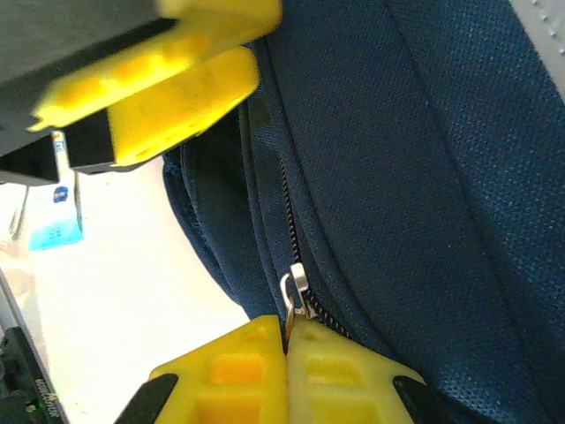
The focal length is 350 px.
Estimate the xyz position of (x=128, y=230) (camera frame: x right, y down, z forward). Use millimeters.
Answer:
(-132, 16, 299)

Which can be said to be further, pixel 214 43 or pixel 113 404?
pixel 113 404

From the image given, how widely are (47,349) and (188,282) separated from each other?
21.2cm

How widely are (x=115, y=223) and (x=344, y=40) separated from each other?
0.915 ft

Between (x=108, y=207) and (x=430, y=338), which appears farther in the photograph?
(x=108, y=207)

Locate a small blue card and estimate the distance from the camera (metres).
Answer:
(54, 221), 0.356 metres

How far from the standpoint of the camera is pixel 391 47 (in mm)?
88

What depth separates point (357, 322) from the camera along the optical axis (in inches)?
3.25

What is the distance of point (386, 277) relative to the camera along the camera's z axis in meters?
0.082

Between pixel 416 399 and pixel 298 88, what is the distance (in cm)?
7.7

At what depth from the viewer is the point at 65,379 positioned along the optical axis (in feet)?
1.070

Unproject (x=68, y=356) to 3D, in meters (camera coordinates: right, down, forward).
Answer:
(-0.204, 0.139, 0.330)

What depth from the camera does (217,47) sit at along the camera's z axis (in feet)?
0.236

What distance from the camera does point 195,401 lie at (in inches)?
2.28

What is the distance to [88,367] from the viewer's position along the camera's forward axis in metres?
0.310

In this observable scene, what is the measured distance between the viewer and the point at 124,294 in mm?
295

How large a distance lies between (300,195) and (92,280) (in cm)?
29.9

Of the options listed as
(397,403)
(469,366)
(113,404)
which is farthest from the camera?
(113,404)

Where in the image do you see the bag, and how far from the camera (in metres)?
(424, 177), 0.078 metres
